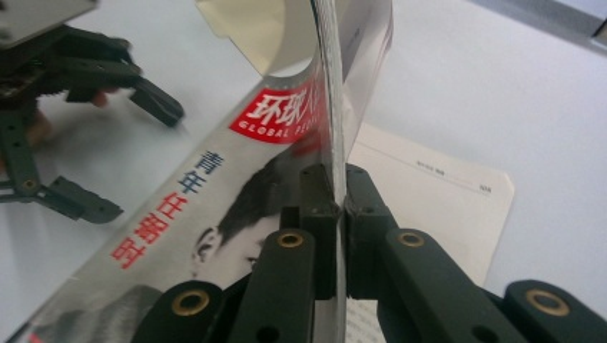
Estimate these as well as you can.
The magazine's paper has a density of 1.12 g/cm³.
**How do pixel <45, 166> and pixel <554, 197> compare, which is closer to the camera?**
pixel <554, 197>

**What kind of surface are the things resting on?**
They are on a plain, pale white or light grey surface.

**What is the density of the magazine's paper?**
1.12 g/cm³

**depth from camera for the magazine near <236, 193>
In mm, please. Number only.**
219

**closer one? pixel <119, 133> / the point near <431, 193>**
point near <431, 193>

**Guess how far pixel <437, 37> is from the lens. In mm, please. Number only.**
316

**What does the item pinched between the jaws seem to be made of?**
Glossy paper

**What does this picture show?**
A black gripper pinches the pages of a magazine with a red logo on its cover, while another gripper is visible at the left.

